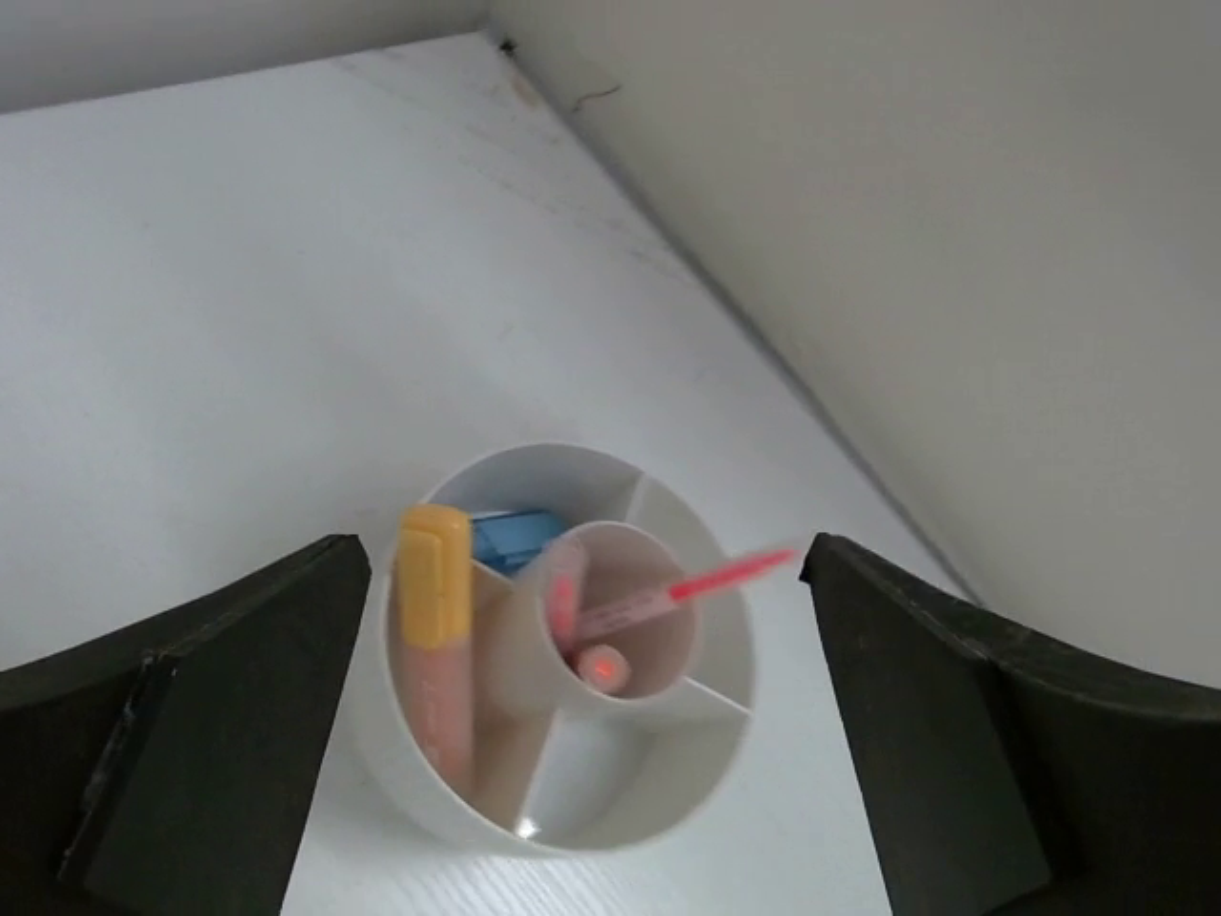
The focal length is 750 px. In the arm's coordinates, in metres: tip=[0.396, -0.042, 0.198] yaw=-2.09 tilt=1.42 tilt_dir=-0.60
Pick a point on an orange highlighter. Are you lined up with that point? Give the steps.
Orange highlighter: pixel (434, 533)
Spot straight below the gripper: (430, 677)
Offset right in the image ≈ -0.010 m
Offset up in the image ≈ 0.038 m
Image right, in the arm's axes = (cos(yaw), sin(yaw)) = (cos(-2.09), sin(-2.09)) = (-0.496, -0.868)
Image up, in the arm's axes = (-sin(yaw), cos(yaw)) = (0.868, -0.496)
Move = offset right * image right + offset up * image up = -0.010 * (-0.496, -0.868) + 0.038 * (0.868, -0.496) = (0.038, -0.010) m
Goal = tip + move = (0.396, -0.042) + (0.038, -0.010) = (0.434, -0.052) m
Distance to move = sqrt(0.038^2 + (-0.010)^2) = 0.039 m
Lined up (within 0.02 m)? 0.039 >= 0.02, so no
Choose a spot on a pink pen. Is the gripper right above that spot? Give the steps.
Pink pen: pixel (662, 600)
Spot straight below the gripper: (430, 677)
Offset right in the image ≈ 0.071 m
Offset up in the image ≈ 0.028 m
Image right, in the arm's axes = (cos(yaw), sin(yaw)) = (cos(-2.09), sin(-2.09)) = (-0.496, -0.868)
Image up, in the arm's axes = (-sin(yaw), cos(yaw)) = (0.868, -0.496)
Move = offset right * image right + offset up * image up = 0.071 * (-0.496, -0.868) + 0.028 * (0.868, -0.496) = (-0.011, -0.076) m
Goal = tip + move = (0.396, -0.042) + (-0.011, -0.076) = (0.385, -0.118) m
Distance to move = sqrt((-0.011)^2 + (-0.076)^2) = 0.077 m
Lined up (within 0.02 m)? 0.077 >= 0.02, so no
